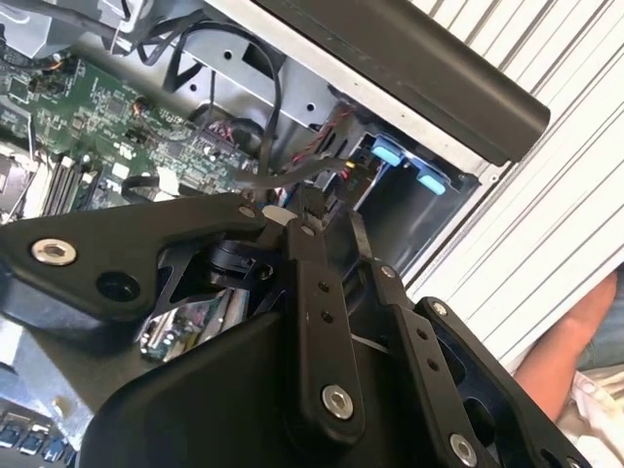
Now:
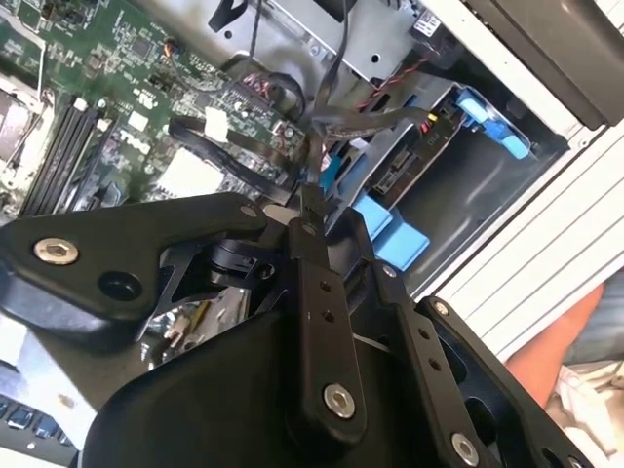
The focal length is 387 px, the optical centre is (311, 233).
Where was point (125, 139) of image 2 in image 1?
[111, 187]
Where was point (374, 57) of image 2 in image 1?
[309, 105]
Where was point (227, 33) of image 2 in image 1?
[192, 86]
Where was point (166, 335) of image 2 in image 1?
[165, 361]
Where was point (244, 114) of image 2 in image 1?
[212, 158]
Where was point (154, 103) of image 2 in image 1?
[133, 154]
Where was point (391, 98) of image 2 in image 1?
[335, 138]
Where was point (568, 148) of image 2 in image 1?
[480, 184]
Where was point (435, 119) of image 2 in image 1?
[353, 166]
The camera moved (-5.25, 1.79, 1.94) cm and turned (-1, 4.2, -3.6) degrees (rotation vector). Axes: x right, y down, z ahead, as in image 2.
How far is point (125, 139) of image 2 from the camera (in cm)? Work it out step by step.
Match in image 1: (111, 187)
Lens distortion: small
Corrected for the turn = (111, 187) rotated by (1, -4.2, 3.6) degrees = (77, 164)
Parallax in x = 77 − 125 = -48 px
Pixels from centre = 77 − 311 = -234 px
Depth = (focal length × move right − pixels from centre × move ahead) / parallax = (387 × (-5.25) − (-234) × 1.94) / (-48) = (-2031.75 − (-453.96)) / (-48) = -1577.79 / (-48) = 32.9 cm
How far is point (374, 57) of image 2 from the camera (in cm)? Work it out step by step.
Match in image 1: (309, 105)
Lens distortion: small
Corrected for the turn = (309, 105) rotated by (1, -4.2, 3.6) degrees = (289, 96)
Parallax in x = 289 − 374 = -85 px
Pixels from centre = 289 − 311 = -22 px
Depth = (focal length × move right − pixels from centre × move ahead) / parallax = (387 × (-5.25) − (-22) × 1.94) / (-85) = (-2031.75 − (-42.68)) / (-85) = -1989.07 / (-85) = 23.4 cm
